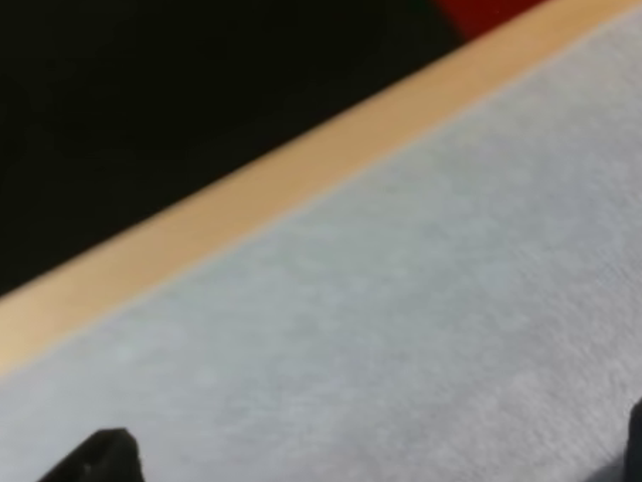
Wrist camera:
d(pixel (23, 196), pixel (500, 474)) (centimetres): 30
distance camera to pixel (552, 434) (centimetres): 32
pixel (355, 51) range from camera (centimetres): 49
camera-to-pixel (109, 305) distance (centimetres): 42
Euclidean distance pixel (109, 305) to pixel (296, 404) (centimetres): 11
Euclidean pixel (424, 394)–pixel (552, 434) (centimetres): 5
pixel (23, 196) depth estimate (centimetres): 48
